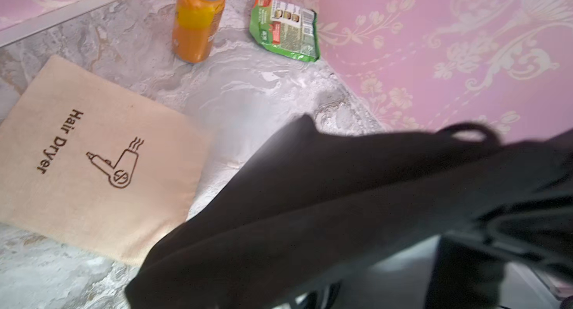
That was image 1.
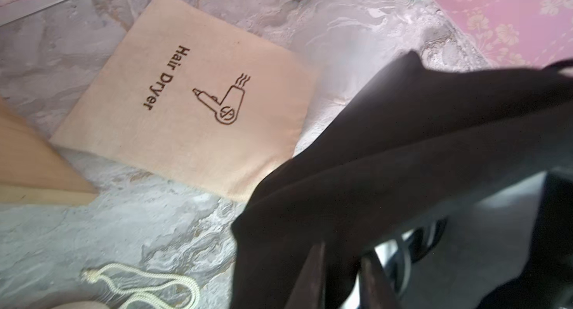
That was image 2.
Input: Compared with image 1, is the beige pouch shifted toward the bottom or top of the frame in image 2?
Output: Top.
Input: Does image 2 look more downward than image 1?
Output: Yes.
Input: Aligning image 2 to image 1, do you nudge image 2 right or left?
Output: Left.
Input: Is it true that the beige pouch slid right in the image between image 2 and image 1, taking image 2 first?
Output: No.
